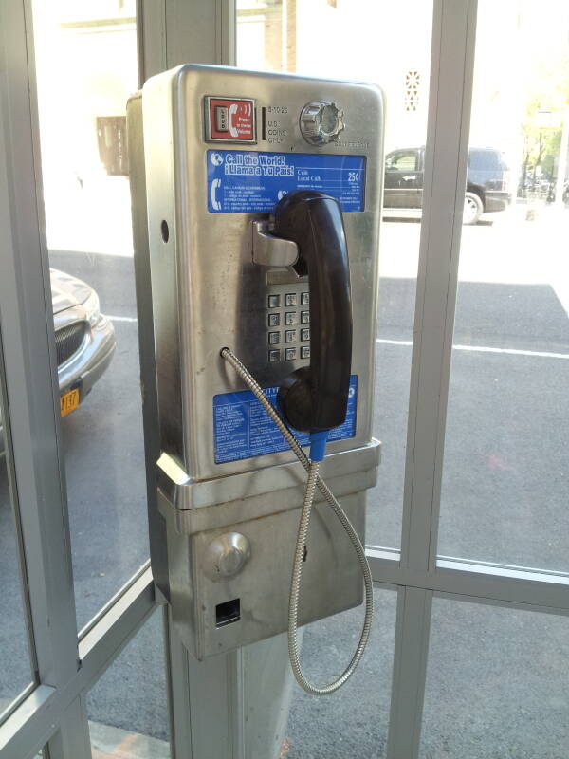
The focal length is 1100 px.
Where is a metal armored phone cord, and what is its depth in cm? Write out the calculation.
Position in the image: (301, 542)
Opposite edges: (227, 348), (340, 687)
Span in pixels = √((340 - 227)² + (687 - 348)²) = 357 px
True span ≈ 33.9 cm
Depth = focal length · true span / span in pixels = 1100 · 33.9 / 357 = 104.5 cm
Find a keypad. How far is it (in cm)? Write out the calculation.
Position in the image: (288, 321)
Opposite edges: (287, 360), (289, 292)
Span in pixels = √((289 - 287)² + (360 - 292)²) = 68 px
True span ≈ 6.3 cm
Depth = focal length · true span / span in pixels = 1100 · 6.3 / 68 = 101.9 cm
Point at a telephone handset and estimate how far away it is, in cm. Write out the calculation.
Position in the image: (327, 311)
Opposite edges: (316, 192), (321, 431)
Span in pixels = √((321 - 316)² + (431 - 192)²) = 239 px
True span ≈ 21.0 cm
Depth = focal length · true span / span in pixels = 1100 · 21.0 / 239 = 96.7 cm
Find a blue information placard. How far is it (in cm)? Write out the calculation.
Position in the image: (280, 178)
Opposite edges: (208, 180), (363, 176)
Span in pixels = √((363 - 208)² + (180 - 176)²) = 155 px
True span ≈ 13.7 cm
Depth = focal length · true span / span in pixels = 1100 · 13.7 / 155 = 97.2 cm
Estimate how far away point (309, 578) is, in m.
1.12
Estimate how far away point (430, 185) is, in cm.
116.9
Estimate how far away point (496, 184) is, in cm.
117.9
